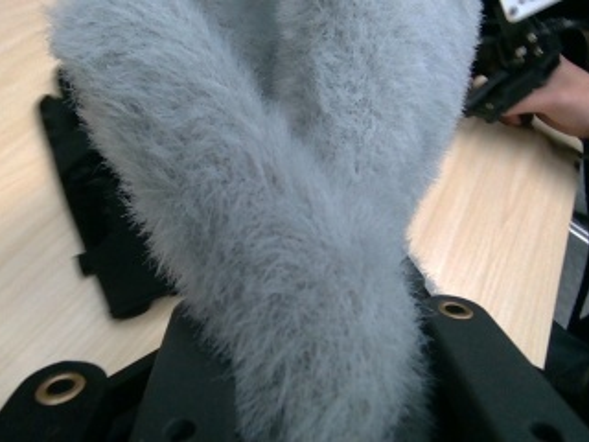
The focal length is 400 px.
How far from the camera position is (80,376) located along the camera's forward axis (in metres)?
0.064

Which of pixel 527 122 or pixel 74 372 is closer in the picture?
pixel 74 372

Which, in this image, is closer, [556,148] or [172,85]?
[172,85]

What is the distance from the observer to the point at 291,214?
0.064m

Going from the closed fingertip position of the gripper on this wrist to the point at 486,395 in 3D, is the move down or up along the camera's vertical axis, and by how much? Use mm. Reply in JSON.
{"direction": "down", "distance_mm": 18}

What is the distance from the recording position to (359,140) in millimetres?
71

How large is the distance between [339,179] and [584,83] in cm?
45.6

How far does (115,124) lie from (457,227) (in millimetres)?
370

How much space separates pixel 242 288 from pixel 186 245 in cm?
1.2

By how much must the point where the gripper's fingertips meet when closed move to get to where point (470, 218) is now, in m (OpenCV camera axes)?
(0.166, -0.009, 0.283)

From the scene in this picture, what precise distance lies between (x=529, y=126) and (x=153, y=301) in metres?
0.481

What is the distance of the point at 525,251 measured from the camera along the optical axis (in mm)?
397

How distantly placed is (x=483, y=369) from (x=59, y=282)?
26.2 cm

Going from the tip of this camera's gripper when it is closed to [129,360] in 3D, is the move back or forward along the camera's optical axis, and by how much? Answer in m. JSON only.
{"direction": "forward", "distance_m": 0.130}

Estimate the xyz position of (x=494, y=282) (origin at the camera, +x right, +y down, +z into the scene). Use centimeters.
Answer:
(17.8, 5.5, 36.7)

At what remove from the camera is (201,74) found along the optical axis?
6.3 cm

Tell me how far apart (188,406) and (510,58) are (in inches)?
17.62

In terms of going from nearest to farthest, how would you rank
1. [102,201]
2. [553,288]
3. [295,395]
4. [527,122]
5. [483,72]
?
[295,395]
[102,201]
[553,288]
[483,72]
[527,122]

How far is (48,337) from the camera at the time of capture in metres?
0.234

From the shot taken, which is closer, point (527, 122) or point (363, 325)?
point (363, 325)

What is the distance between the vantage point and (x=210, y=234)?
64mm

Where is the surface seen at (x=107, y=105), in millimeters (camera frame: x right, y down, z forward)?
(-30, -19, 62)

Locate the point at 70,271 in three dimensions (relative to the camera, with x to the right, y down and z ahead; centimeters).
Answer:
(-14.9, 3.4, 25.6)

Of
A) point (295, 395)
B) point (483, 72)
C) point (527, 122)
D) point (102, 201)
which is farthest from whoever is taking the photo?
point (527, 122)

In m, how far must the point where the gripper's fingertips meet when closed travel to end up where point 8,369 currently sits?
0.216

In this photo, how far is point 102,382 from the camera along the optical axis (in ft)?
0.207

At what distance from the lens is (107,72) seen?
0.061m
